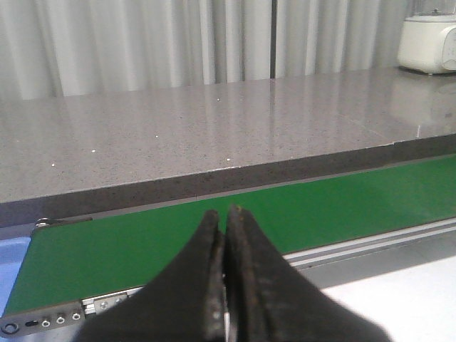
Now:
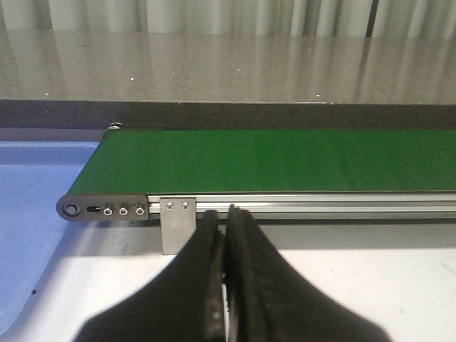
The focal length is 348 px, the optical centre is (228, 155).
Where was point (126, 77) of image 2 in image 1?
[47, 163]
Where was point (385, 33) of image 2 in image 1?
[286, 72]
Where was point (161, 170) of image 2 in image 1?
[92, 268]
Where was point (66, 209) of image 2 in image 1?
[5, 328]
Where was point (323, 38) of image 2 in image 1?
[233, 84]
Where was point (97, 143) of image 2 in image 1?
[26, 240]
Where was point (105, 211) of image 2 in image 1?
[43, 324]
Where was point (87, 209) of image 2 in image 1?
[26, 324]
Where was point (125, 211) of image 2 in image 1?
[62, 320]
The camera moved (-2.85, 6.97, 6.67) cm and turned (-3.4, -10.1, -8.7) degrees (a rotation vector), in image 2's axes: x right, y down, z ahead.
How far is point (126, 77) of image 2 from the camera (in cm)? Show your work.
Same point in image 1: (47, 163)
Lens distortion: small
Corrected for the turn = (47, 163) rotated by (3.4, 10.1, 8.7) degrees = (121, 121)
Disparity in y = 121 - 77 = 44 px
Pixels from centre = 121 - 155 = -34 px
Depth = (focal length × move down - pixels from centre × move ahead) / disparity = (348 × 6.97 - (-34) × 6.67) / 44 = (2425.56 - (-226.78)) / 44 = 2652.34 / 44 = 60.3 cm
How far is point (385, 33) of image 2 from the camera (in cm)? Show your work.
Same point in image 1: (286, 72)
Lens distortion: small
Corrected for the turn = (286, 72) rotated by (3.4, 10.1, 8.7) degrees = (368, 60)
Disparity in y = 60 - 33 = 27 px
Pixels from centre = 60 - 155 = -95 px
Depth = (focal length × move down - pixels from centre × move ahead) / disparity = (348 × 6.97 - (-95) × 6.67) / 27 = (2425.56 - (-633.65)) / 27 = 3059.21 / 27 = 113.3 cm
